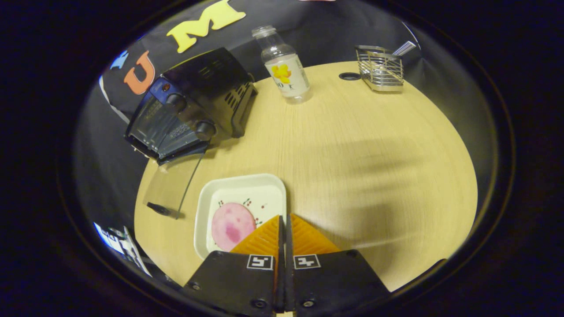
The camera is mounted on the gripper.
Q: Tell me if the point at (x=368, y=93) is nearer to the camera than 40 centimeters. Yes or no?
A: Yes
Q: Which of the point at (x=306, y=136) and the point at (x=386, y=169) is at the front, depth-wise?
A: That would be the point at (x=386, y=169).
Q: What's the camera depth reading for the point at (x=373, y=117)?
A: It's about 17.8 centimeters away.
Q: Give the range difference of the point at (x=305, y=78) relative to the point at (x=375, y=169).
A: My estimate is 8.0 centimeters.
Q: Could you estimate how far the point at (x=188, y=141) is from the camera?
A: Maybe 28.2 centimeters.
